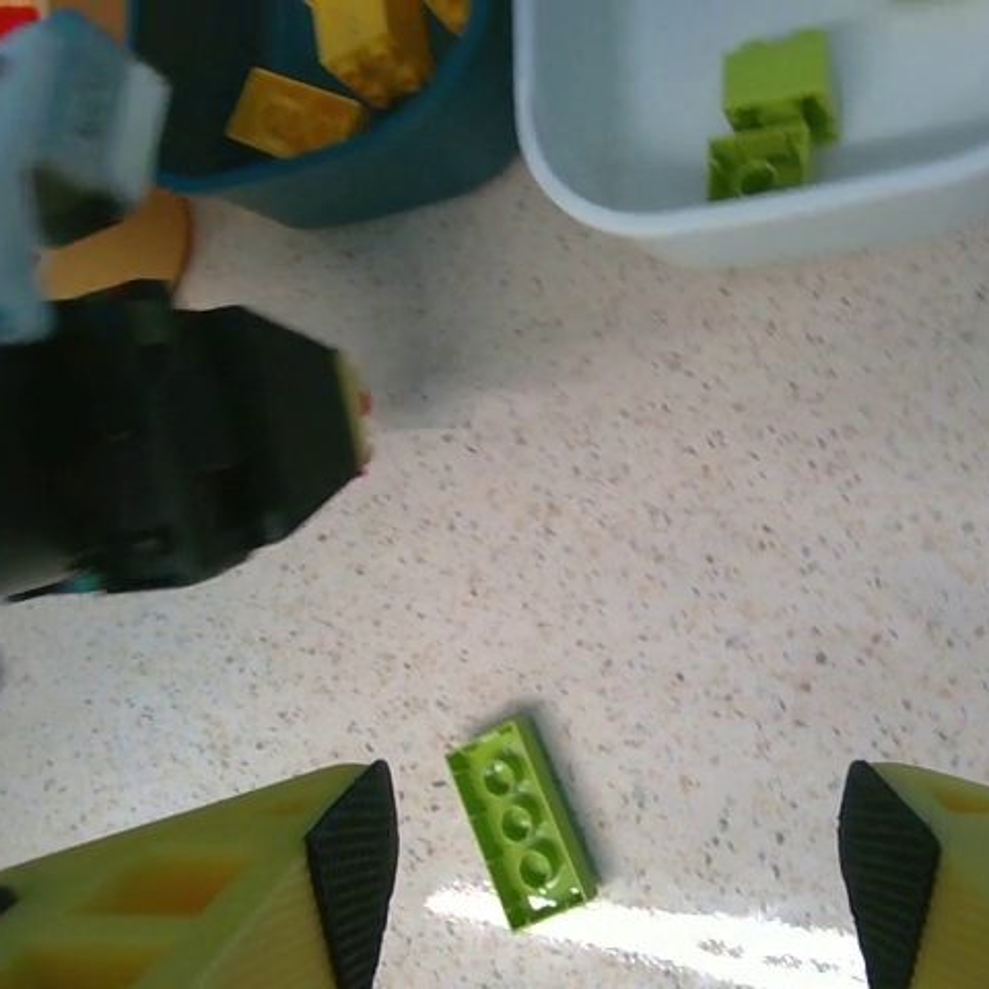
1. Left of the end effector or right of it, where's the oblong green plastic brick located at column 520, row 819?
Left.
2. Along the tool's pointing axis, how far past the tip is the oblong green plastic brick located at column 520, row 819?
13.3 cm.
3. Please report the up or down distance, in the wrist camera image, between the gripper's pointing line and the oblong green plastic brick located at column 520, row 819.
Down by 14.9 cm.
